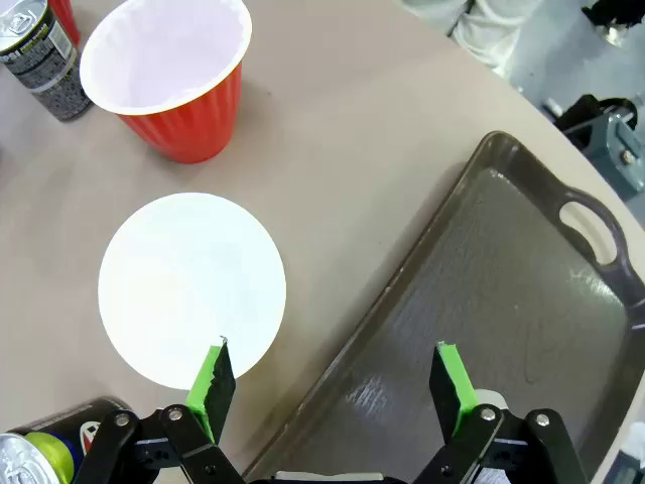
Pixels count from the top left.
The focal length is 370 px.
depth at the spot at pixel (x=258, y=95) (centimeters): 27.3
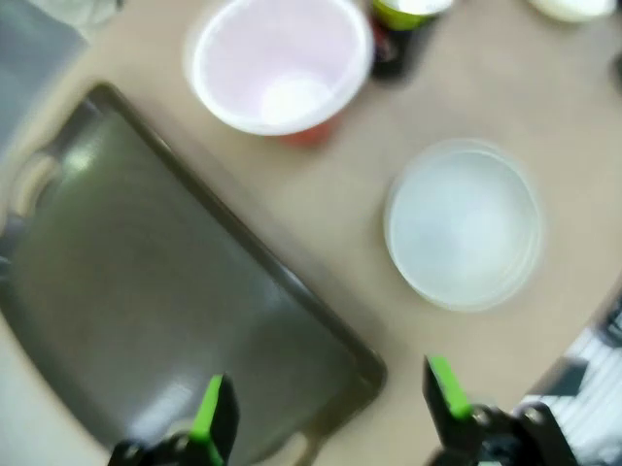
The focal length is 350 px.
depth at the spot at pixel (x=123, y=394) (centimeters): 28.0
